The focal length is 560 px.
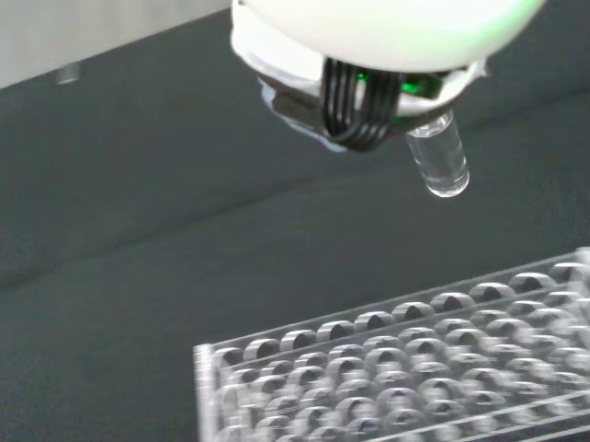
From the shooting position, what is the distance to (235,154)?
56.5 centimetres

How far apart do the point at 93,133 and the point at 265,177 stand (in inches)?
8.99

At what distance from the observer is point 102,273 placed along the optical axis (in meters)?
0.510

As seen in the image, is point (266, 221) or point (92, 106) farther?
point (92, 106)

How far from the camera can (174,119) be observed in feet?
2.032

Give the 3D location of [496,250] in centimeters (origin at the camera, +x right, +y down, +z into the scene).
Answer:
(15.2, 2.2, 43.4)

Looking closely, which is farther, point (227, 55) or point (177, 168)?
point (227, 55)

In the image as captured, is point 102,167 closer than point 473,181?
No

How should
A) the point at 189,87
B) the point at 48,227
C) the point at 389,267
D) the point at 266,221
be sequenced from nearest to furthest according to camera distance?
1. the point at 389,267
2. the point at 266,221
3. the point at 48,227
4. the point at 189,87

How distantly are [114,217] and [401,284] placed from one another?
0.287m

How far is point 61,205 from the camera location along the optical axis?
57.8 centimetres

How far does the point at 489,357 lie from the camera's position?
380 mm

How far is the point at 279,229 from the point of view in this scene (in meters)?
0.494

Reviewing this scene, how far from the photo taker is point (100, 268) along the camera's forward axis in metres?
0.515

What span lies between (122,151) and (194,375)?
0.283 meters

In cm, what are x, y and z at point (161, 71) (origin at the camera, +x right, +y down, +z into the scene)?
(-16.3, -18.1, 67.9)

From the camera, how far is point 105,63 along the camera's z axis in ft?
2.348

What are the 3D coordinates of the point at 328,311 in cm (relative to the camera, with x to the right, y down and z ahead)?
(2.4, 7.0, 43.5)

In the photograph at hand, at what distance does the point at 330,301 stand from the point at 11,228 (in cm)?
34.6

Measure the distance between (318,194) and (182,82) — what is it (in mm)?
255

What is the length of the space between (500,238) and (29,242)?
1.429 feet

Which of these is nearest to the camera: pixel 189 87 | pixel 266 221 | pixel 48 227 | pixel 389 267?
pixel 389 267

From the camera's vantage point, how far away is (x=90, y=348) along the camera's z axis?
465 millimetres
